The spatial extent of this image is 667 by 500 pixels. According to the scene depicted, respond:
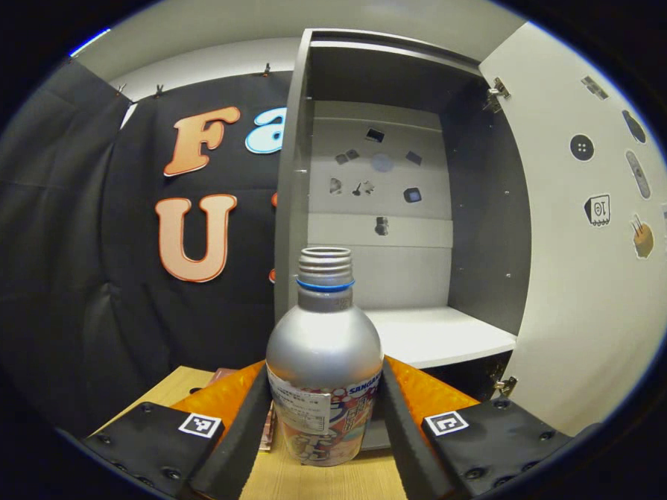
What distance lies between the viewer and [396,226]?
1.742 feet

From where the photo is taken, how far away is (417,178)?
54.9 centimetres

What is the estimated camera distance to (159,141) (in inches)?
25.88

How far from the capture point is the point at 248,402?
8.7 cm

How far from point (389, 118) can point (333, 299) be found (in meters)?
0.636

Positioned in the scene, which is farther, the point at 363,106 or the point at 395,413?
the point at 363,106

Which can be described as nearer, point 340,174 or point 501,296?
point 501,296

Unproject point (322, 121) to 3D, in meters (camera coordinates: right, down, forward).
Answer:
(-0.025, -0.381, 0.536)

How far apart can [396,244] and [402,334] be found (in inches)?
9.91

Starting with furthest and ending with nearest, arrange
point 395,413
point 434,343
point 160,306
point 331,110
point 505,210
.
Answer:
point 160,306, point 331,110, point 505,210, point 434,343, point 395,413

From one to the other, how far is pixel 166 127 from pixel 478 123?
41.57 inches

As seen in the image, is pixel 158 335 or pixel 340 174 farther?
pixel 158 335

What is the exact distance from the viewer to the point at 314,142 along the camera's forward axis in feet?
1.756

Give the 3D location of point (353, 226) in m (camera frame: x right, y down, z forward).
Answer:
(0.045, -0.060, 0.524)

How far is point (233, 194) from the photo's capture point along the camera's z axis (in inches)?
25.73

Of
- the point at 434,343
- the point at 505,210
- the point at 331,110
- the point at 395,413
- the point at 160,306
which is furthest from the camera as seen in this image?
the point at 160,306

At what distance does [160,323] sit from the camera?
64.4 cm

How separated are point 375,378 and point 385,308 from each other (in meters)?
0.431

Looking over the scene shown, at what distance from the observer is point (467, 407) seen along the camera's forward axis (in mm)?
67

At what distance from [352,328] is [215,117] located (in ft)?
3.065

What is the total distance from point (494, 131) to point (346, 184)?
364 mm

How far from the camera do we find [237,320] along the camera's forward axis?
2.103 feet

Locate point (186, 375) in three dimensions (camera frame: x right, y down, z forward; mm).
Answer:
(-490, 482, 583)
